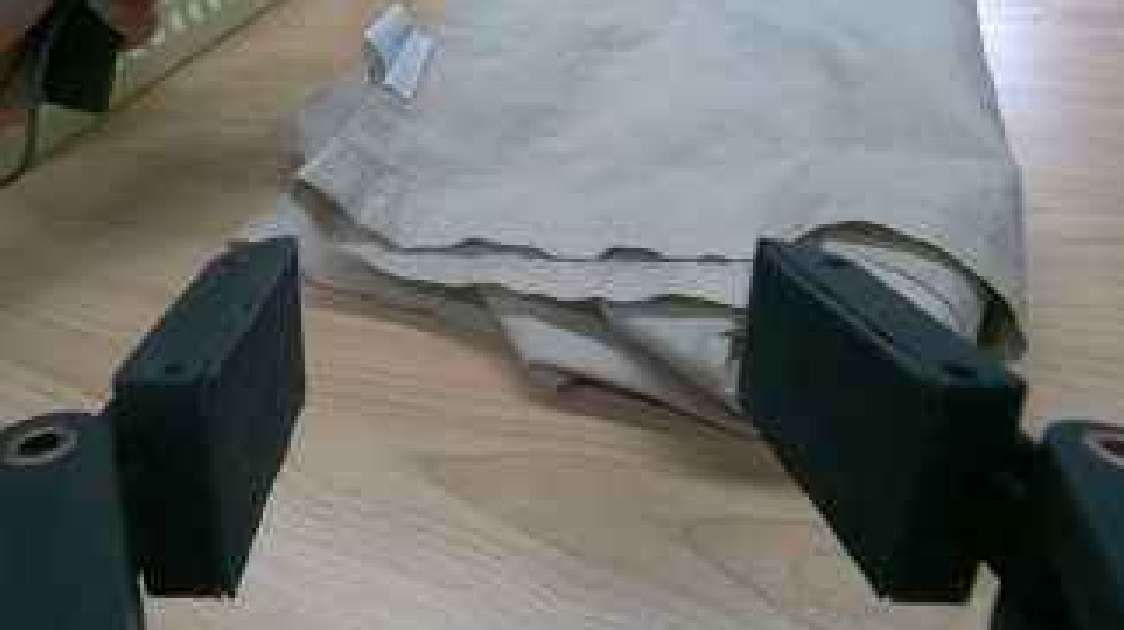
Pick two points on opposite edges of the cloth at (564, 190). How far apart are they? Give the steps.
Physical size ~ 17.6 cm
Endpoints: (289, 187), (1021, 197)
Apparent size = sqrt((1021 - 289)**2 + (197 - 187)**2) = 732 px
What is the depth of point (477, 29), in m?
0.268
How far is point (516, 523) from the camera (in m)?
0.155
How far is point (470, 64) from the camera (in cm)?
26.1
